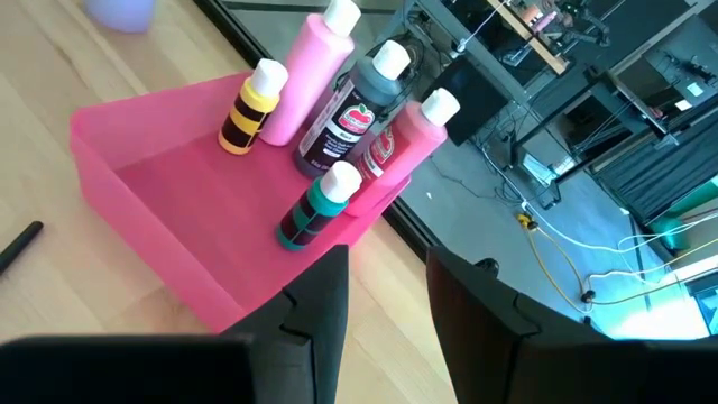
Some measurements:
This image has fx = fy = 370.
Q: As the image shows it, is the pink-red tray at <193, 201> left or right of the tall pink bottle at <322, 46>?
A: left
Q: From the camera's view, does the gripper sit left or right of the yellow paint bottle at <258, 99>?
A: right
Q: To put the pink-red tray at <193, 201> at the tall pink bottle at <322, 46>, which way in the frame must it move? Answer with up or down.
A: up
